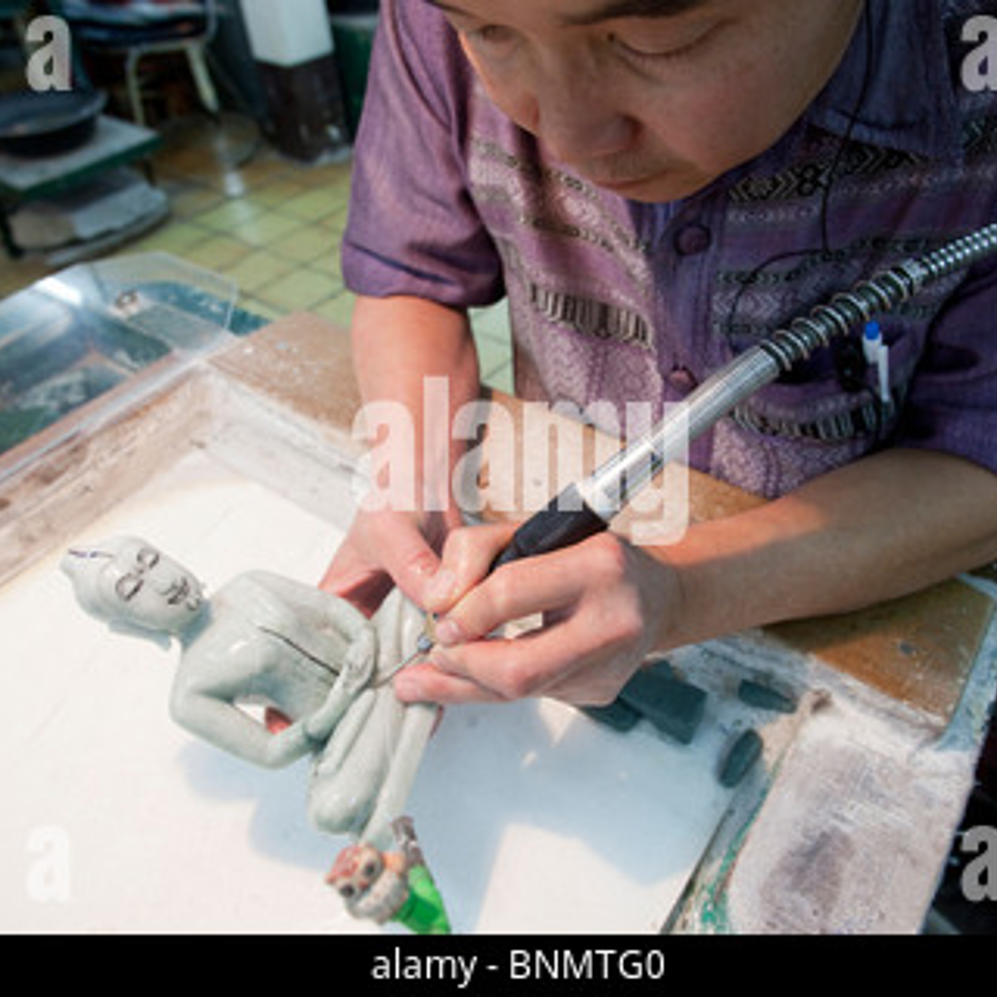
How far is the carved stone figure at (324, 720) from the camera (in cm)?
40.3
